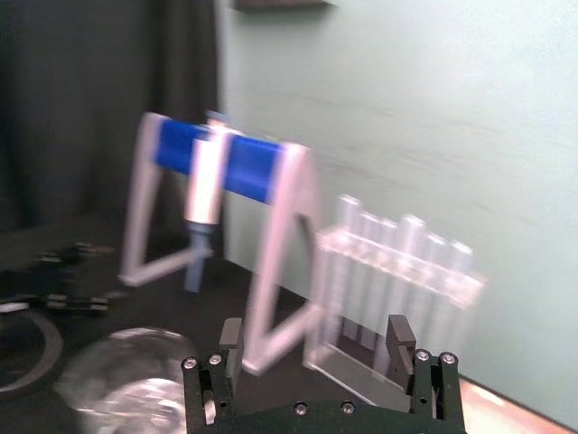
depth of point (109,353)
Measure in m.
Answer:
0.317
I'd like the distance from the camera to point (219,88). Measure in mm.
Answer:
890
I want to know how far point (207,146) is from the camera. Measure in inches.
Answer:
16.8
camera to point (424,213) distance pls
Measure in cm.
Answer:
72.7
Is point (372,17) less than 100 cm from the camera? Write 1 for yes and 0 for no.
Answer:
1
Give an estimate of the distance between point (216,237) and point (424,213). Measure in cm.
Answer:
57.4
